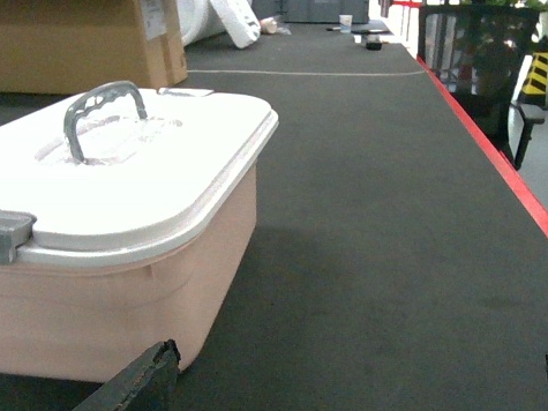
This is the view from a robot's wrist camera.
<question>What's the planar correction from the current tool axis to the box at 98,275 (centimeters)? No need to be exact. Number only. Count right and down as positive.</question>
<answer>(-14, 7)</answer>
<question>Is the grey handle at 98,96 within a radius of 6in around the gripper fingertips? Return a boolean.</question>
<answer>False</answer>
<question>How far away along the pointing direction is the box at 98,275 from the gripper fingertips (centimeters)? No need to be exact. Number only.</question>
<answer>14</answer>
